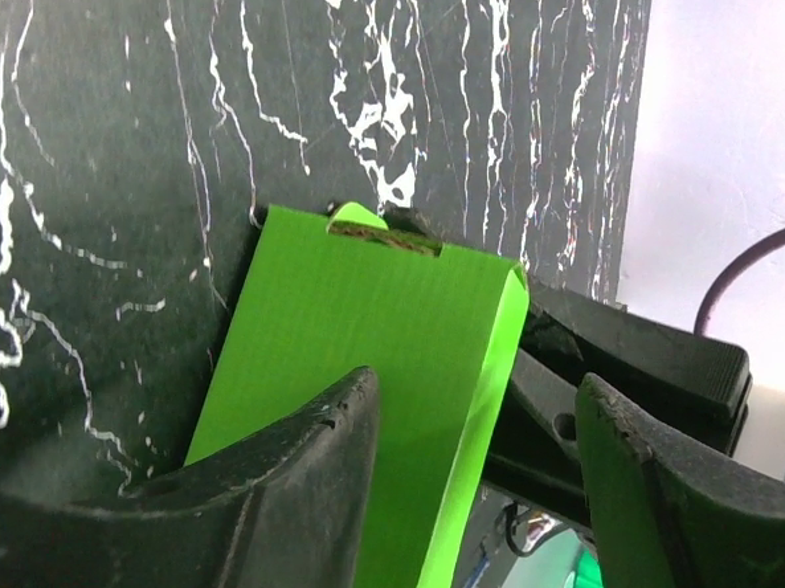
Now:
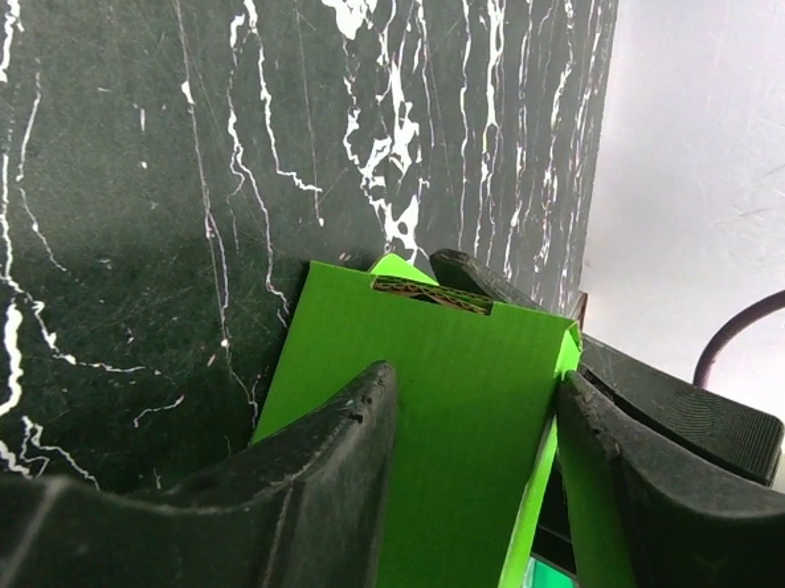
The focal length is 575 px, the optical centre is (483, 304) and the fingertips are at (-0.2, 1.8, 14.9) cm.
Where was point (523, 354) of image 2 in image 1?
[470, 292]
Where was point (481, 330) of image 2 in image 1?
[430, 271]
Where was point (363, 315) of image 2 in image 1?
[318, 257]
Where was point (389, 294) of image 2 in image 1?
[344, 237]
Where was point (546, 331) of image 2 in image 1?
[491, 272]
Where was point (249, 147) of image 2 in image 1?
[231, 88]
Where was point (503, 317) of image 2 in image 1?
[451, 259]
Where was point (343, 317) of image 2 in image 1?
[299, 258]
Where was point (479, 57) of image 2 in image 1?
[481, 44]
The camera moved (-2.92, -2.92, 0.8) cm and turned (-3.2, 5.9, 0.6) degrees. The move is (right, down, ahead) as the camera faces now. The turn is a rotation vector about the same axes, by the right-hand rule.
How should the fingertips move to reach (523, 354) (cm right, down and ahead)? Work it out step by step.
In image 1: (470, 292)
Lens distortion: small
With the camera's turn undone = (470, 292) rotated by (3.2, -5.9, -0.6) degrees = (410, 260)
Shift in x = 410 - 523 = -113 px
Pixels from centre = 410 - 483 = -73 px
Depth = (focal length * move right - pixels from centre * move ahead) / shift = (575 * (-2.92) - (-73) * 0.8) / (-113) = (-1679 - (-58.4)) / (-113) = -1620.6 / (-113) = 14.3 cm
Right of the camera = (x - centre x) * depth / focal length = (523 - 483) * 14.3 / 575 = 1.0 cm
Down from the camera = (y - centre y) * depth / focal length = (354 - 304) * 14.3 / 575 = 1.2 cm
From the fingertips = (right, down, depth) - fingertips = (1.0, 1.2, 14.3) - (-0.2, 1.8, 14.9) = (1.2, -0.6, -0.6) cm
Between the fingers? yes
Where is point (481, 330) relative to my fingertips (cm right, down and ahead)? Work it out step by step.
In image 1: (430, 271)
Lens distortion: small
With the camera's turn undone = (430, 271) rotated by (3.2, -5.9, -0.6) degrees = (369, 239)
Shift in x = 369 - 481 = -112 px
Pixels from centre = 369 - 483 = -114 px
Depth = (focal length * move right - pixels from centre * move ahead) / shift = (575 * (-2.92) - (-114) * 0.8) / (-112) = (-1679 - (-91.2)) / (-112) = -1587.8 / (-112) = 14.2 cm
Right of the camera = (x - centre x) * depth / focal length = (481 - 483) * 14.2 / 575 = 0.0 cm
Down from the camera = (y - centre y) * depth / focal length = (330 - 304) * 14.2 / 575 = 0.6 cm
From the fingertips = (right, down, depth) - fingertips = (0.0, 0.6, 14.2) - (-0.2, 1.8, 14.9) = (0.2, -1.2, -0.7) cm
Between the fingers? maybe
